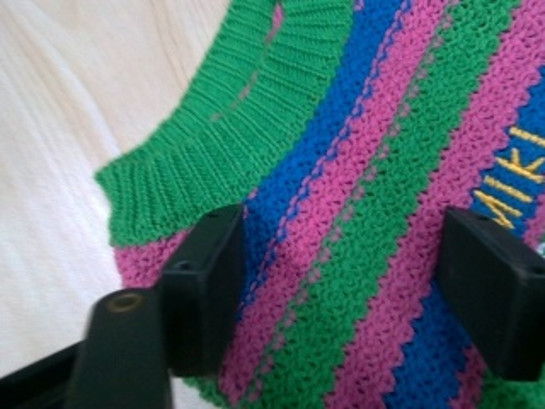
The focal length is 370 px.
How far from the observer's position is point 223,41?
13.0cm

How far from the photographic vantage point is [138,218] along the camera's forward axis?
0.327 ft

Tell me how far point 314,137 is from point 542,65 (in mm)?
62

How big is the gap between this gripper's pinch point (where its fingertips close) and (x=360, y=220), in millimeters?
20

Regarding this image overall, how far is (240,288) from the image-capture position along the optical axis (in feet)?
0.291

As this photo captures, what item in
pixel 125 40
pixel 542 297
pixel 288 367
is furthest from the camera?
pixel 125 40

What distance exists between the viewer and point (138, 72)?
0.448 ft

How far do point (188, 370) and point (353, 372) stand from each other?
3.7cm

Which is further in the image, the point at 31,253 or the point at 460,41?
the point at 31,253

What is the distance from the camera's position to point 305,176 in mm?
96

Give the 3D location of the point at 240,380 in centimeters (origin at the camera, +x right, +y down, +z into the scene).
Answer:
(-0.7, 4.1, 8.6)

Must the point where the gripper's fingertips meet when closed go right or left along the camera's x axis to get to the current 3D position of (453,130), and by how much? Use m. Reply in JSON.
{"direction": "right", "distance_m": 0.028}

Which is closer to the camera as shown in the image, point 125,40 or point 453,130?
point 453,130

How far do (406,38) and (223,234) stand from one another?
0.073 meters

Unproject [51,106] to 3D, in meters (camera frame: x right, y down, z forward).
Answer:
(-0.077, -0.034, 0.137)

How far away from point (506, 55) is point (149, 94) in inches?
4.43

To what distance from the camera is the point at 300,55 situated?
0.104 metres

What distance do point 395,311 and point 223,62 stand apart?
87mm

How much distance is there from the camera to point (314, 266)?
90 mm

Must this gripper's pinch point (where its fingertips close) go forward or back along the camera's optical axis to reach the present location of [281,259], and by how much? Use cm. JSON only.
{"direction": "back", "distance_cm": 1.9}

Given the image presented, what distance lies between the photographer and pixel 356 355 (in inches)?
3.26

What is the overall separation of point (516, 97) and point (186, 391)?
0.121 metres

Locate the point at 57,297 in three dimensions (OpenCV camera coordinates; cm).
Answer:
(-6.6, 2.9, 12.0)

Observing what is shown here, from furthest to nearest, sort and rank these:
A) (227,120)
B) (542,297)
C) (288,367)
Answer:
(227,120) → (288,367) → (542,297)

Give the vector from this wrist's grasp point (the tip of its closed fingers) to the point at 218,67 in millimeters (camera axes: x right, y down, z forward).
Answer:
(-35, -49, 4)

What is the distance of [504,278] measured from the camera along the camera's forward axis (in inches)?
2.41

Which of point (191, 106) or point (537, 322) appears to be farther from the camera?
point (191, 106)
